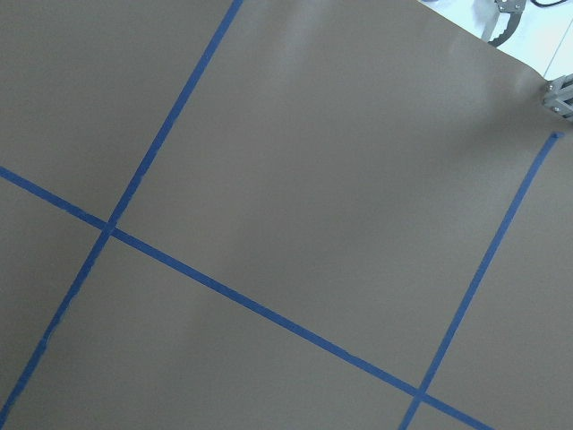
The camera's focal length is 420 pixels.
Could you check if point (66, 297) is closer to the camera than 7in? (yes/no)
No

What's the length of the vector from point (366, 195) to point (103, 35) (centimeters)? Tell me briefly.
The Euclidean distance from point (366, 195) to point (103, 35) measures 34.8cm.

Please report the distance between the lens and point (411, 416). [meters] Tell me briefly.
The estimated depth of point (411, 416) from the camera is 0.485m.

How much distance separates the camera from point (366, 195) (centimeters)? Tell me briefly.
The distance from the camera to point (366, 195) is 48.7cm.

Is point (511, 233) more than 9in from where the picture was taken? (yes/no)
Yes

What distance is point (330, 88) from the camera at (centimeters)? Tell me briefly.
The depth of point (330, 88) is 48.6cm.

